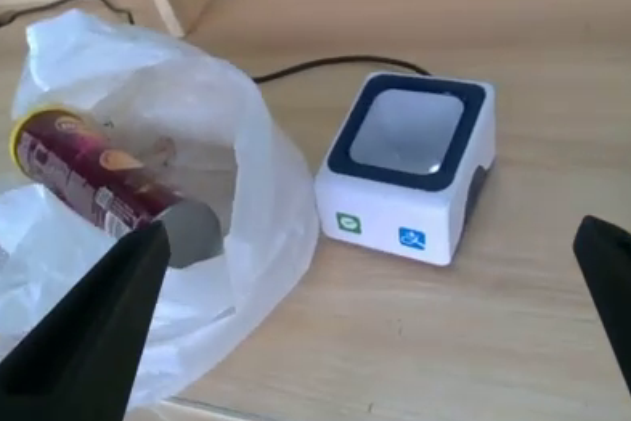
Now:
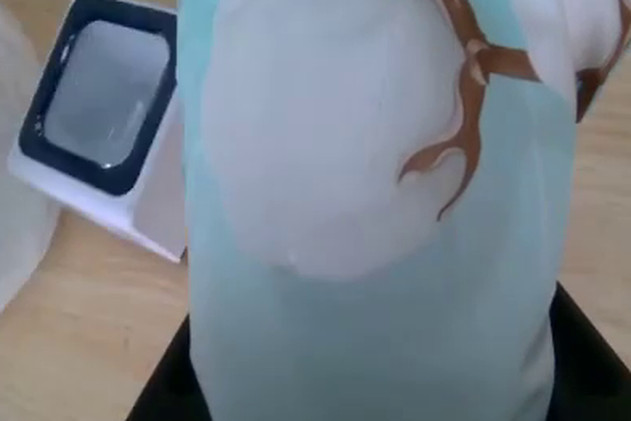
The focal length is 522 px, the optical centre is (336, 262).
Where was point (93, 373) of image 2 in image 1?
[372, 357]
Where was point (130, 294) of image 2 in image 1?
[394, 296]
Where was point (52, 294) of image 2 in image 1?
[312, 302]
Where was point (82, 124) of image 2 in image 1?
[395, 148]
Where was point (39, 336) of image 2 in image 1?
[306, 333]
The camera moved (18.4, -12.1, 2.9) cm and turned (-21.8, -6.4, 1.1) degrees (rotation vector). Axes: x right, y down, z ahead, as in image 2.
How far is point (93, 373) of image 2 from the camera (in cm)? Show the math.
Match in image 1: (372, 357)
Lens distortion: small
Corrected for the turn = (372, 357) rotated by (21.8, 6.4, -1.1) degrees = (432, 154)
Parallax in x = 432 − 93 = 339 px
Pixels from centre = 432 − 336 = 96 px
Depth = (focal length × move right − pixels from centre × move ahead) ÷ parallax = (522 × 18.4 − 96 × 2.9) ÷ 339 = (9604.8 − 278.4) ÷ 339 = 9326.4 ÷ 339 = 27.5 cm
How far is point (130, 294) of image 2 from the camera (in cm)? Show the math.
Match in image 1: (394, 296)
Lens distortion: small
Corrected for the turn = (394, 296) rotated by (21.8, 6.4, -1.1) degrees = (458, 88)
Parallax in x = 458 − 130 = 328 px
Pixels from centre = 458 − 336 = 122 px
Depth = (focal length × move right − pixels from centre × move ahead) ÷ parallax = (522 × 18.4 − 122 × 2.9) ÷ 328 = (9604.8 − 353.8) ÷ 328 = 9251 ÷ 328 = 28.2 cm
